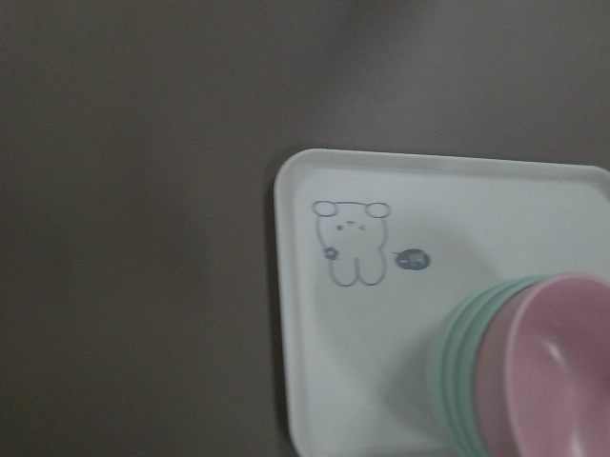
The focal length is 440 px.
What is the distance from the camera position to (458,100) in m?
0.371

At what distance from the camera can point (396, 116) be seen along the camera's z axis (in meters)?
0.354

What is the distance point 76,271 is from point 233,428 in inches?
5.47

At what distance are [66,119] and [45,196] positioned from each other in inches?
2.14

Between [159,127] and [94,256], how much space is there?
9.8 centimetres

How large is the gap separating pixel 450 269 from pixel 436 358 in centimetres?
8.4

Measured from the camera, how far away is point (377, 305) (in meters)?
0.317

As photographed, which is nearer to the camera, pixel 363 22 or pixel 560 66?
pixel 363 22

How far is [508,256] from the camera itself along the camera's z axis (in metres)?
0.350

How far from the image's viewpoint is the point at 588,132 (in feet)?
1.304

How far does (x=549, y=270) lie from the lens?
0.356 metres

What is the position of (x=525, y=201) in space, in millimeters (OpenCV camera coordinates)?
(181, -25, 365)

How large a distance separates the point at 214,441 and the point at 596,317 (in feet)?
0.812

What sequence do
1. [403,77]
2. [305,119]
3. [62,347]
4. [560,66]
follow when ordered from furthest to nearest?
[560,66] > [403,77] > [305,119] > [62,347]

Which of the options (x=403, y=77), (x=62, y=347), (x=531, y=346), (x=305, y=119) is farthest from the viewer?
(x=403, y=77)

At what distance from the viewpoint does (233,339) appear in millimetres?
290

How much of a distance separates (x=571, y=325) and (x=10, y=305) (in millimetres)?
349

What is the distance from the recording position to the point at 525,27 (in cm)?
40.6

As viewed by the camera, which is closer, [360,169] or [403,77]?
[360,169]

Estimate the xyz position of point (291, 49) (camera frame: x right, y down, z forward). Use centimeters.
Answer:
(-1.1, -14.1, 34.5)

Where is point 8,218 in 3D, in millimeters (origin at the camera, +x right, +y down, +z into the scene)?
(-185, -8, 275)

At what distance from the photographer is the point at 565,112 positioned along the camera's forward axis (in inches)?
15.58
